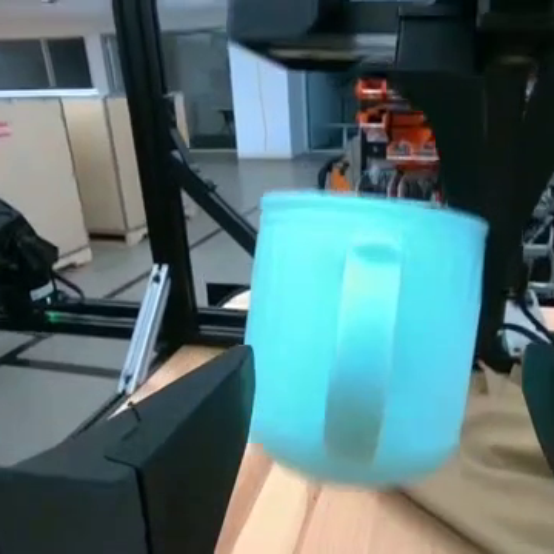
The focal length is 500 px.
Operator: width check, the handle vs 30mm: is it wider
Robot: no
Operator: How far away from the viewer does the handle sit? In millimetres, please.
Robot: 145mm
Operator: How much does the handle measure along its longest side? In millimetres, please.
Robot: 67mm
